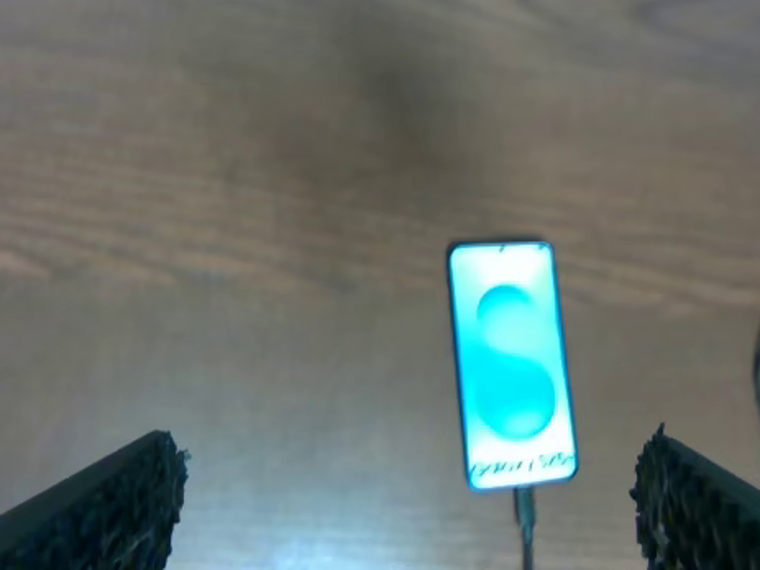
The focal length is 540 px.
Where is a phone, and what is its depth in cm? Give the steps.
Location: (514, 388)
Opposite edges: (500, 241), (523, 485)
Size in pixels = sqrt((523 - 500)^2 + (485 - 241)^2) = 245 px
Real size: about 15.8 cm
Distance from the camera = focal length * real size / size in pixels = 540 * 15.8 / 245 = 34.8 cm
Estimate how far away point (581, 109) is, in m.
0.405
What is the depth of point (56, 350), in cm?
30.3
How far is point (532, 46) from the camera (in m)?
0.406
